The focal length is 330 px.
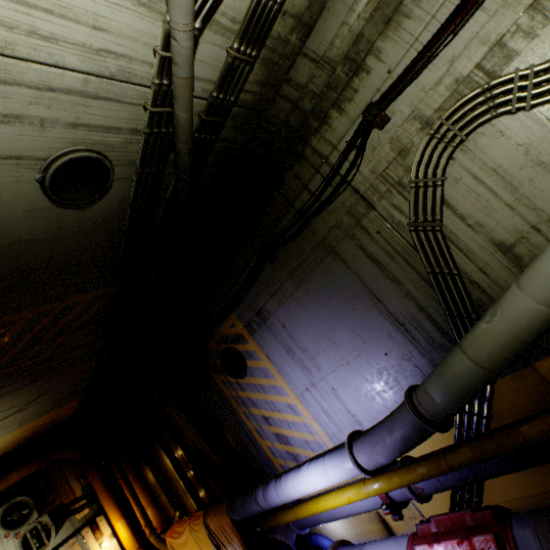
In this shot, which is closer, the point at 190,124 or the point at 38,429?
the point at 190,124

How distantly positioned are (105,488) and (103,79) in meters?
11.7

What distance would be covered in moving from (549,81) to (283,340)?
5.49m

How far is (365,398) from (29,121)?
6.19 m

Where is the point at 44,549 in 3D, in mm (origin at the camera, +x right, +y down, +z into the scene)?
(-6216, 7396, 8705)

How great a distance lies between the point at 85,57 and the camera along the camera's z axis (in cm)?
295

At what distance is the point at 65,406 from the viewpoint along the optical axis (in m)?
9.81

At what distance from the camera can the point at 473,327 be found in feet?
12.2

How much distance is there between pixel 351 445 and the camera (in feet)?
16.5

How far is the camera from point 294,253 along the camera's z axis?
6.12m

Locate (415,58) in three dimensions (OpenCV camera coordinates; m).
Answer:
(1.79, -2.75, 4.20)

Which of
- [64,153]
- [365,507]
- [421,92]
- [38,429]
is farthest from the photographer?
[38,429]

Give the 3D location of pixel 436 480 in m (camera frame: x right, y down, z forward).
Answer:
(2.30, 2.94, 4.77)

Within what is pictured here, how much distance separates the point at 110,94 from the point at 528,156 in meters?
4.72

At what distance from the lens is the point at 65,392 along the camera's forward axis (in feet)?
29.3

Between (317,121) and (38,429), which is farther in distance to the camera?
(38,429)

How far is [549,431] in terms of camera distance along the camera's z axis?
350 cm

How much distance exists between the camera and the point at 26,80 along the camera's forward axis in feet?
9.11

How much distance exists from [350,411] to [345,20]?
6381mm

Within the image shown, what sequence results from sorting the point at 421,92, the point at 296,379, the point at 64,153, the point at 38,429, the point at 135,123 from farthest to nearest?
1. the point at 38,429
2. the point at 296,379
3. the point at 421,92
4. the point at 135,123
5. the point at 64,153

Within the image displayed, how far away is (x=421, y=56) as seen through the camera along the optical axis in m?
4.17

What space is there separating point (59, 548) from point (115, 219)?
33.4ft

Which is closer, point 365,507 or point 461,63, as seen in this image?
point 461,63
